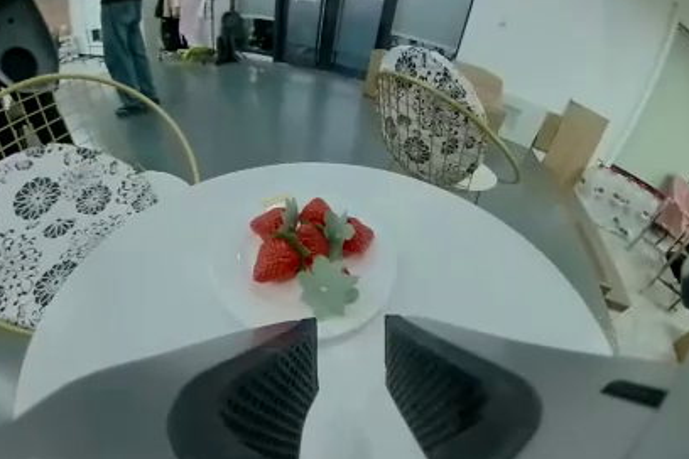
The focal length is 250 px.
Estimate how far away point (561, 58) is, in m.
2.175
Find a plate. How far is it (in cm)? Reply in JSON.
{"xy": [254, 304], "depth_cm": 15.8}
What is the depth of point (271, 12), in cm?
325.0
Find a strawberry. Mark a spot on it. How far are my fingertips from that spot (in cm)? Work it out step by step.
Where the fingertips would meet: pixel (363, 312), depth ≈ 11.0 cm
Strawberry: pixel (277, 259), depth ≈ 17.4 cm
Forward = object depth − fingertip depth = 17.4 − 11.0 = 6.4 cm
Right of the fingertips ≈ -5.6 cm
Down from the fingertips ≈ -0.8 cm
Straight-line distance = √(forward² + right² + down²) = √(6.4² + (-5.6)² + (-0.8)²) = 8.5 cm
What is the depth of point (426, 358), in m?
0.079
